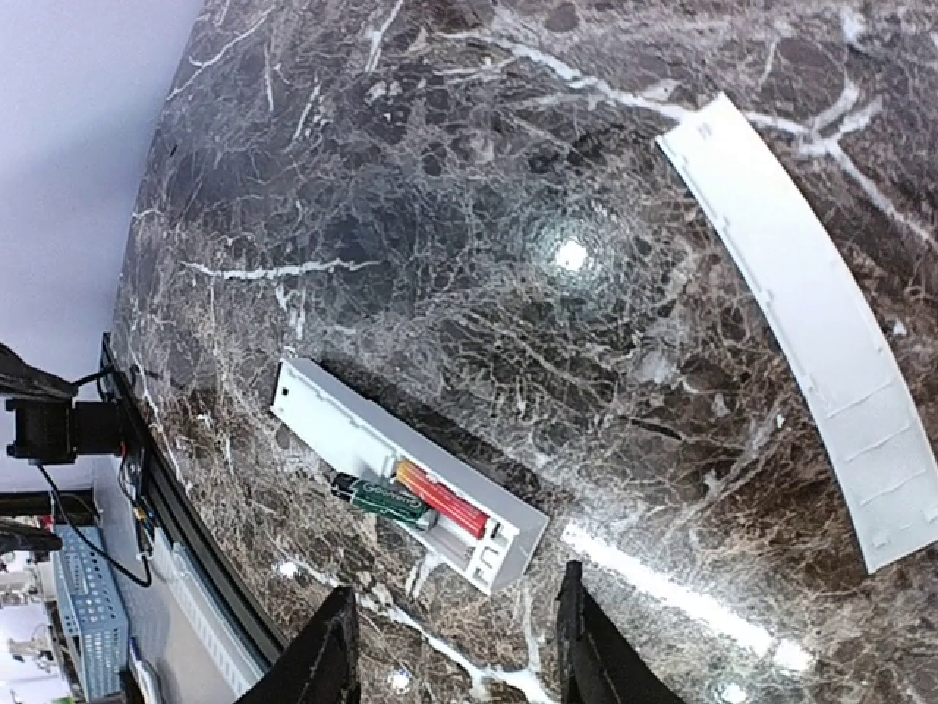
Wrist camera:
Input: Someone wants to drag the flat white strip @ (806, 314) to the red battery @ (443, 503). Do they drag it right or left in the picture?
Output: left
Input: Please say whether the dark green battery @ (384, 500) appears left or right of the flat white strip @ (806, 314) in the photo.
Output: left
Input: Which vertical direction in the image should the gripper move in to line up with the flat white strip @ (806, 314)?
Output: up
Input: Tell me whether the flat white strip @ (806, 314) has to head closer to the camera or farther from the camera to reach the red battery @ (443, 503).
Output: farther
